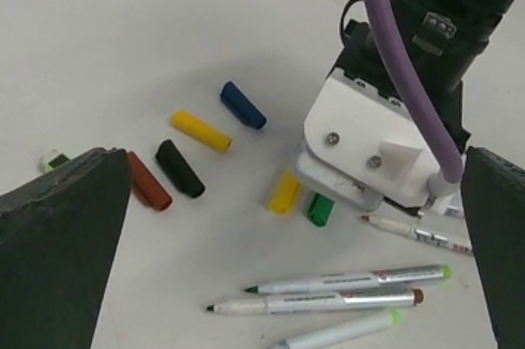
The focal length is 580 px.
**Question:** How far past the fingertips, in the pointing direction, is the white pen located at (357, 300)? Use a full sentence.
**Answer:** In the pointing direction, the distance still to close between the jaws and the white pen located at (357, 300) is 1.5 in.

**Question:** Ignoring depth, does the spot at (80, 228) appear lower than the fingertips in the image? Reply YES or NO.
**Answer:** YES.

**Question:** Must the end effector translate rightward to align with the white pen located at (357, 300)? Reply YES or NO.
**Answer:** YES

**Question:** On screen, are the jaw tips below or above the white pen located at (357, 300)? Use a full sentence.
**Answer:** In the picture, the jaw tips are above the white pen located at (357, 300).

